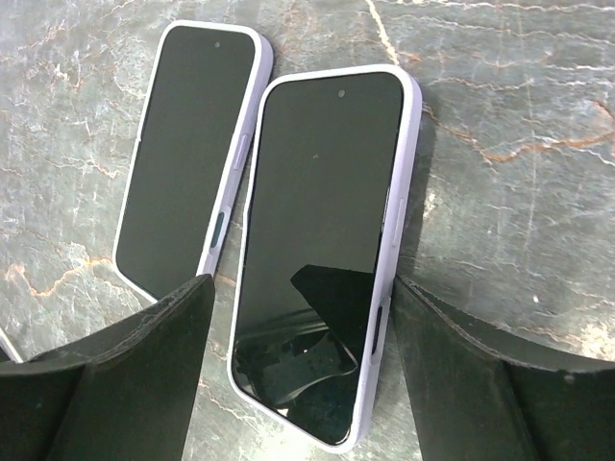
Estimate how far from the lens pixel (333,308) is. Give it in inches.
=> Its depth is about 6.0 in.
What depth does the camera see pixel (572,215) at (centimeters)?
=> Somewhere near 12.3 cm.
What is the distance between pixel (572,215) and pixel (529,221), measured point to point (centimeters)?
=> Best guess: 1.2 cm.
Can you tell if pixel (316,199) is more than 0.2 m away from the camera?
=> no
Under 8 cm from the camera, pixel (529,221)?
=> no
